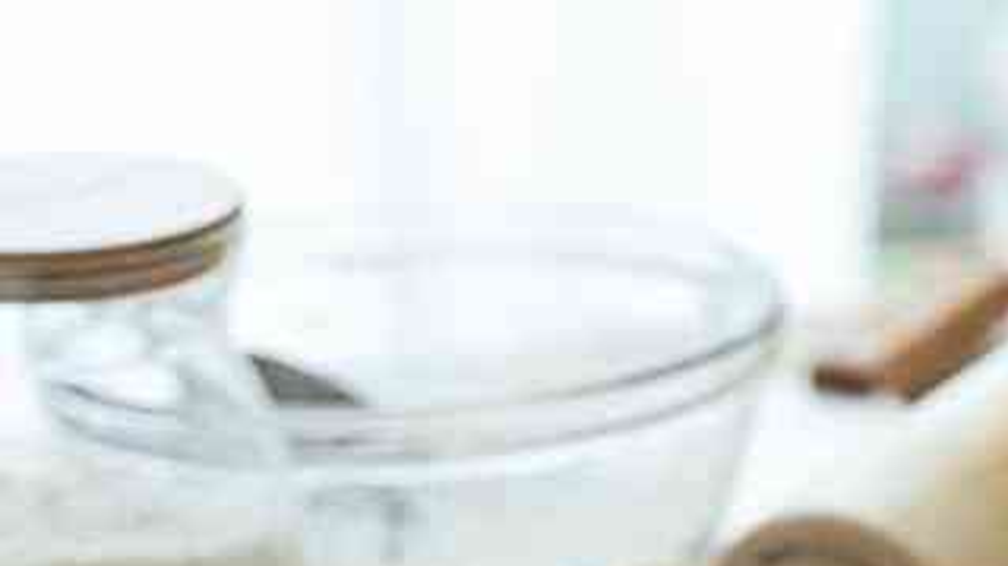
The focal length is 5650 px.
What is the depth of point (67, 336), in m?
1.541
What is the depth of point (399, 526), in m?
1.658
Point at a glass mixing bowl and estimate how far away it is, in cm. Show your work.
Location: (497, 425)
Opposite edges: (61, 418), (750, 406)
Size in pixels = √((750 − 61)² + (418 − 406)²) = 689 px
Actual size ≈ 20.6 cm
Depth = focal length × actual size / size in pixels = 5650 × 20.6 / 689 = 168.9 cm
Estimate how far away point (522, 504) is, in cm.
166.6
